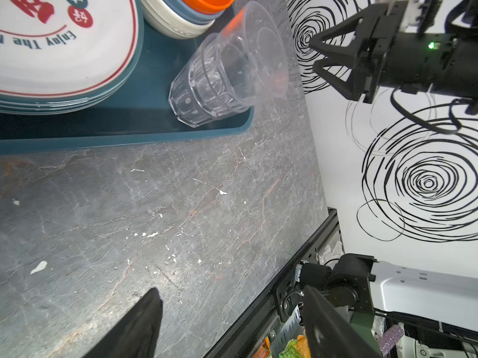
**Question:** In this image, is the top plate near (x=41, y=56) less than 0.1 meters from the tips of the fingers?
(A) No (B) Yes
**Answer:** (A)

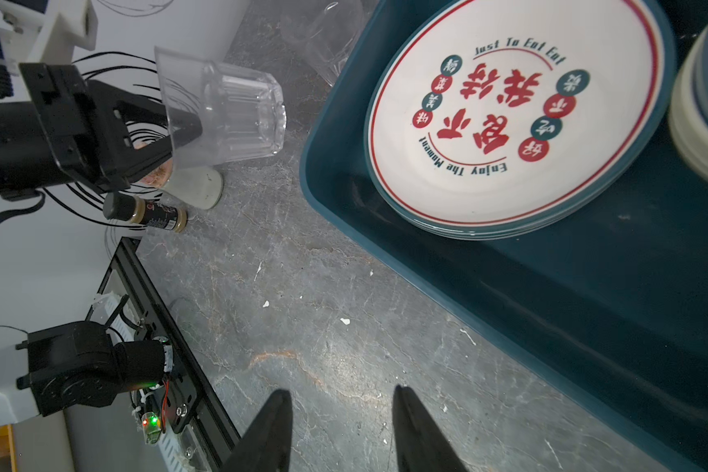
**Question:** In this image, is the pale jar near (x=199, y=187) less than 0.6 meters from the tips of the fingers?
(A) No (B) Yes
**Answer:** (B)

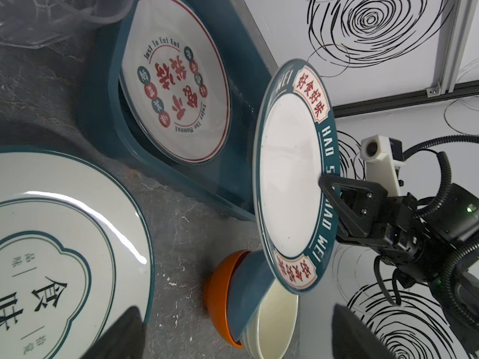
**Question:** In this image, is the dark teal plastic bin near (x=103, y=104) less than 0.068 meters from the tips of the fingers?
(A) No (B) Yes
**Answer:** (A)

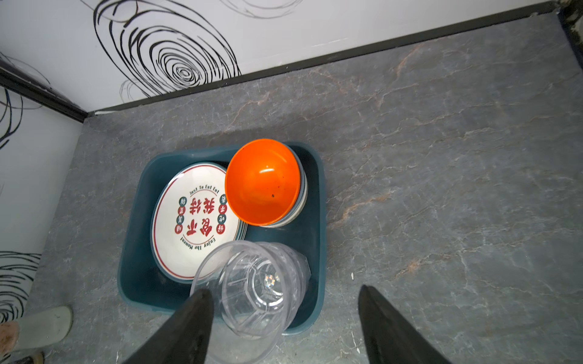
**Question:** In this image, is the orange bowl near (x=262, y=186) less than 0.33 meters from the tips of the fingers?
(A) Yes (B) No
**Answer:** (A)

